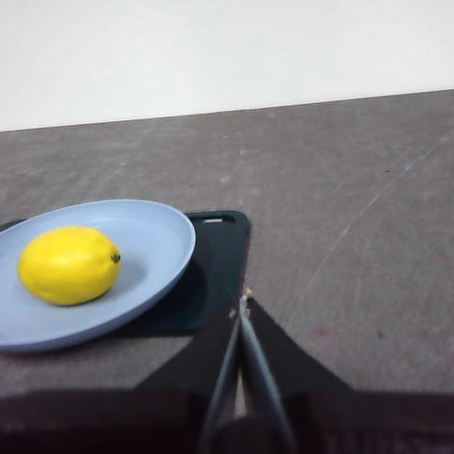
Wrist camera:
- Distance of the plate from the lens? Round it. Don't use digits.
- Thirty-nine centimetres
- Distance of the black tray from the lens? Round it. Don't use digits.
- Thirty-seven centimetres
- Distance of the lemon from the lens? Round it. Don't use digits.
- Thirty-one centimetres
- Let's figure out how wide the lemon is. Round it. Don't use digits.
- Seven centimetres
